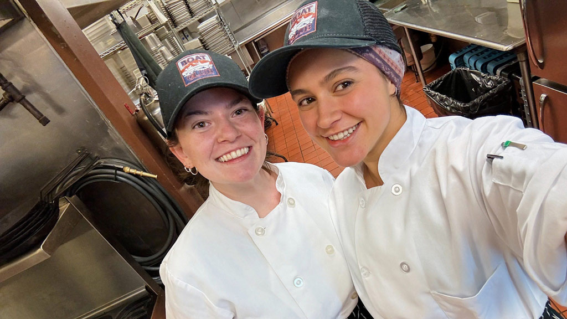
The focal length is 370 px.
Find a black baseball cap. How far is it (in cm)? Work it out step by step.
Position in the image: (196, 81)
Edge pixels: (158, 95), (238, 66)
Size in pixels = √((238 - 158)² + (95 - 66)²) = 85 px
Real size ≈ 19.5 cm
Depth = focal length × real size / size in pixels = 370 × 19.5 / 85 = 84.9 cm
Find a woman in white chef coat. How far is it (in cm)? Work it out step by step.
Position in the image: (245, 209)
Edge pixels: (184, 52), (288, 318)
Size in pixels = √((288 - 184)² + (318 - 52)²) = 286 px
Real size ≈ 67.1 cm
Depth = focal length × real size / size in pixels = 370 × 67.1 / 286 = 86.8 cm
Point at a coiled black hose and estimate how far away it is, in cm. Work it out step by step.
Position in the image: (144, 189)
Edge pixels: (78, 166), (175, 236)
Size in pixels = √((175 - 78)² + (236 - 166)²) = 120 px
Real size ≈ 45.9 cm
Depth = focal length × real size / size in pixels = 370 × 45.9 / 120 = 141.5 cm
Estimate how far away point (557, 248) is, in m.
0.520
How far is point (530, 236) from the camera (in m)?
0.536
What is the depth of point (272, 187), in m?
1.011
